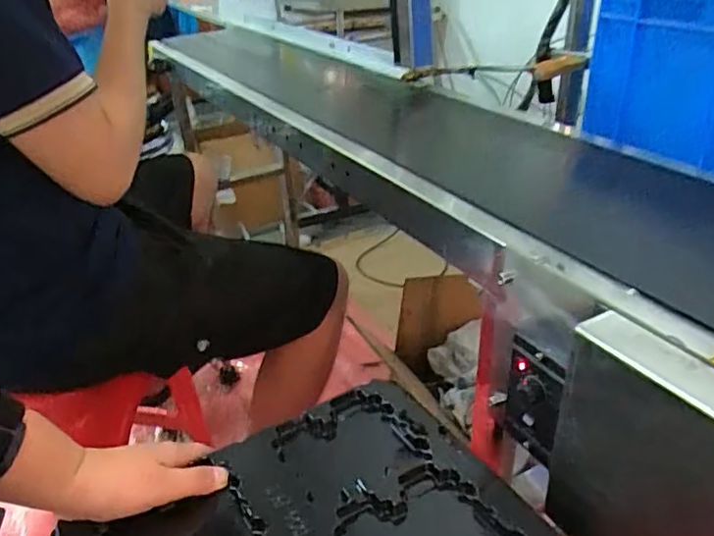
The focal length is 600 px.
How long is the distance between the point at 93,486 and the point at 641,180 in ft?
1.891

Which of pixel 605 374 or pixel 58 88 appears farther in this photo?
pixel 58 88

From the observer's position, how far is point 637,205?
25.51 inches

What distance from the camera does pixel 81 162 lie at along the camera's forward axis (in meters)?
0.614

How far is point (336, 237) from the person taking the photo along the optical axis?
7.660 ft

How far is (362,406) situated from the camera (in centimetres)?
52.6

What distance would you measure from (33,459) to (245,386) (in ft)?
3.797

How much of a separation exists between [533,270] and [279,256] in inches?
22.60

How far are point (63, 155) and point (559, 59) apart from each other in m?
0.803

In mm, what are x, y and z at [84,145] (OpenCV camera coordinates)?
(-280, -126, 606)

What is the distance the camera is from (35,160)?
0.616 meters

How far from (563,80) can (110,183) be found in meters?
0.802

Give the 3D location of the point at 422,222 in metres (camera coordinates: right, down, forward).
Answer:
(0.061, -0.043, 0.565)

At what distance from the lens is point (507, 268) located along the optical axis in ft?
1.523

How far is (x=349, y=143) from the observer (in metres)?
0.697

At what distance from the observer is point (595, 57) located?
91.9 cm

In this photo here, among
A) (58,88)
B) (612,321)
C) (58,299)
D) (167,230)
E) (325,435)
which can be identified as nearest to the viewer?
(612,321)

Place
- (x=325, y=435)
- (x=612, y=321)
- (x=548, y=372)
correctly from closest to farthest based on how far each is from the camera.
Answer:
(x=612, y=321) → (x=548, y=372) → (x=325, y=435)

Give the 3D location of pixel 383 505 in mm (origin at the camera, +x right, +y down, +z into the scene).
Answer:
(19, 169, 429)

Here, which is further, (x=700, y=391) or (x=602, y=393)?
(x=602, y=393)

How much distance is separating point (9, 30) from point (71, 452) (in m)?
0.398

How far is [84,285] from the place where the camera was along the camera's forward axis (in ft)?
2.431

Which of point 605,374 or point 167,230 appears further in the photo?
point 167,230
